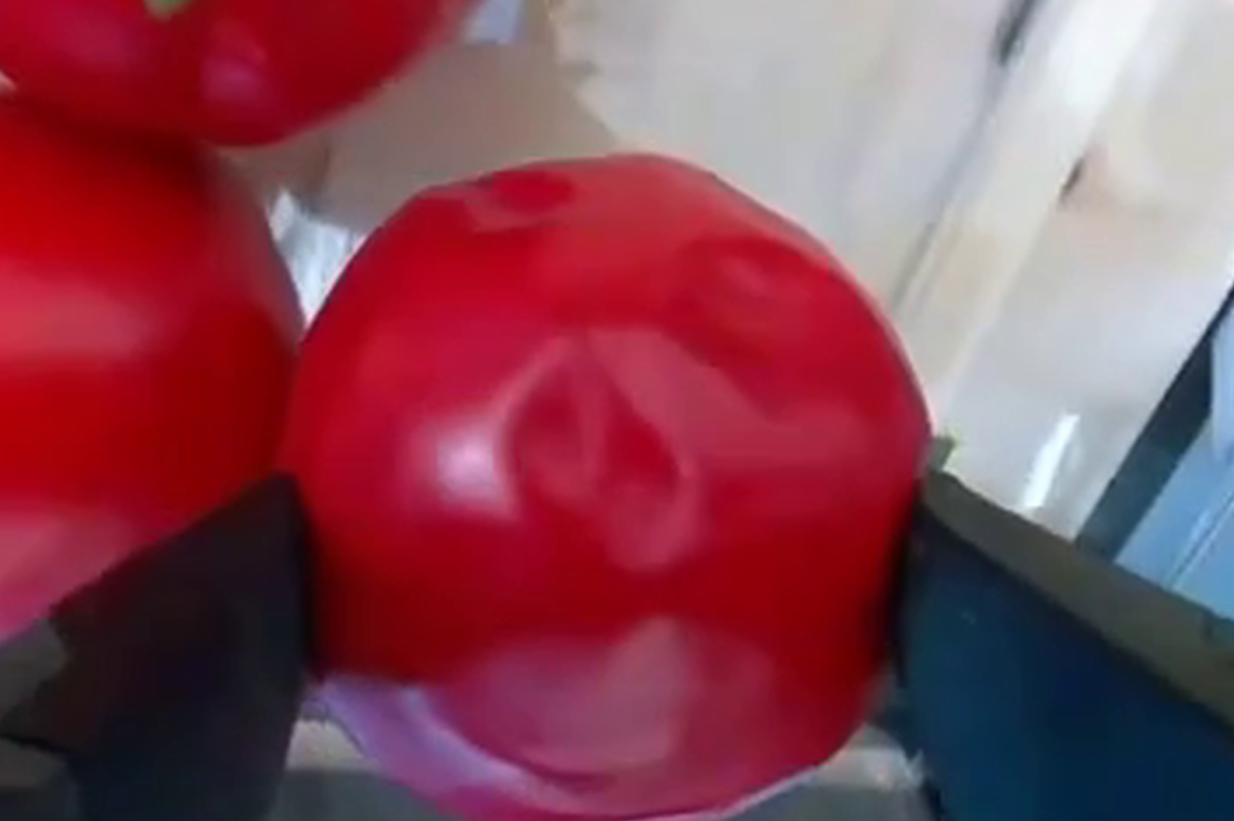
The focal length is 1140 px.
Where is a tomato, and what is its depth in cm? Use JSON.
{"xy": [606, 483], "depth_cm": 8.5}
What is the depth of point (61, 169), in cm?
10.6
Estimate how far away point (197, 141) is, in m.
0.11
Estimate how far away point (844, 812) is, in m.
0.24
